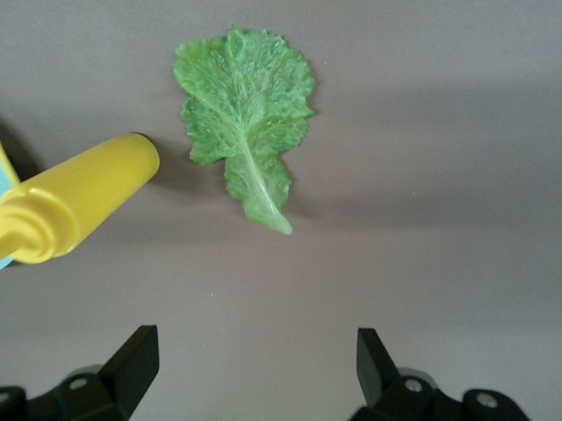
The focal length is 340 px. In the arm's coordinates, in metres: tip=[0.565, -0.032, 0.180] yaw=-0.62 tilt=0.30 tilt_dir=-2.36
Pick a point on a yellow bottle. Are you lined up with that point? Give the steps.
Yellow bottle: pixel (54, 210)
Going straight down, the gripper lands at: (277, 214)
Offset right in the image ≈ -0.120 m
Offset up in the image ≈ 0.047 m
Image right, in the arm's axes = (cos(yaw), sin(yaw)) = (cos(-0.62), sin(-0.62)) = (0.814, -0.581)
Image up, in the arm's axes = (-sin(yaw), cos(yaw)) = (0.581, 0.814)
Move = offset right · image right + offset up · image up = -0.120 · (0.814, -0.581) + 0.047 · (0.581, 0.814) = (-0.070, 0.108) m
Target = tip + move = (0.565, -0.032) + (-0.070, 0.108) = (0.495, 0.076) m
Distance to move = √((-0.070)² + 0.108²) = 0.129 m
Lined up (within 0.02 m)? 0.129 ≥ 0.02, so no
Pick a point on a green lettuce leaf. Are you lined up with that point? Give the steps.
Green lettuce leaf: pixel (248, 83)
Going straight down, the gripper lands at: (277, 214)
Offset right in the image ≈ -0.023 m
Offset up in the image ≈ 0.106 m
Image right, in the arm's axes = (cos(yaw), sin(yaw)) = (cos(-0.62), sin(-0.62)) = (0.814, -0.581)
Image up, in the arm's axes = (-sin(yaw), cos(yaw)) = (0.581, 0.814)
Move = offset right · image right + offset up · image up = -0.023 · (0.814, -0.581) + 0.106 · (0.581, 0.814) = (0.043, 0.100) m
Target = tip + move = (0.565, -0.032) + (0.043, 0.100) = (0.608, 0.068) m
Distance to move = √(0.043² + 0.100²) = 0.109 m
Lined up (within 0.02 m)? 0.109 ≥ 0.02, so no
